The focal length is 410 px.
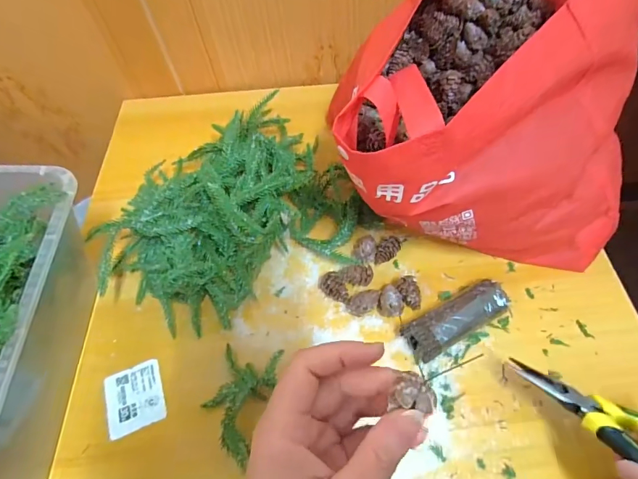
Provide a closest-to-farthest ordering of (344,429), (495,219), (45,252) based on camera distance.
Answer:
1. (344,429)
2. (45,252)
3. (495,219)

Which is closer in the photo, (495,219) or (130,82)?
(495,219)

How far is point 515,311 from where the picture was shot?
39.9cm

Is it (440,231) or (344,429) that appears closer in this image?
(344,429)

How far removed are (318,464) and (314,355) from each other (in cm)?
4.8

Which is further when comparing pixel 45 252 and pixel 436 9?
pixel 436 9

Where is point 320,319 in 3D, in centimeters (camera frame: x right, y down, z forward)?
(0.3, 8.2, 41.5)

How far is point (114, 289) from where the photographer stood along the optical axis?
46.1cm

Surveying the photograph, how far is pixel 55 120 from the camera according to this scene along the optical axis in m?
0.688

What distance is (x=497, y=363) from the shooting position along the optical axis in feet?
1.212

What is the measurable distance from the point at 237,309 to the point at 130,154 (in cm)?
36.8

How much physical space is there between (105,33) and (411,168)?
20.19 inches

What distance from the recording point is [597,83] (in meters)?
0.342

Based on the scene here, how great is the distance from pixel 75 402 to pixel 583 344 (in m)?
0.486

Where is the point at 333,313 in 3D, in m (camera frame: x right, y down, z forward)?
(0.016, 0.076, 0.417)

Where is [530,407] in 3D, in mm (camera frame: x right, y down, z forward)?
(190, 150, 348)

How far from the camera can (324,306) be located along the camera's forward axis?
1.385 ft

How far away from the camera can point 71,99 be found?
0.662 metres

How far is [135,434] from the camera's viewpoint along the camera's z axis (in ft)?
1.227

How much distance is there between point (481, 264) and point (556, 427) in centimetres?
17.1

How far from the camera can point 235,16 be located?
565 mm

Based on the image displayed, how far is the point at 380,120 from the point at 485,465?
293mm

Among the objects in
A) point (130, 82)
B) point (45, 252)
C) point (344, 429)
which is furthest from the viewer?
point (130, 82)
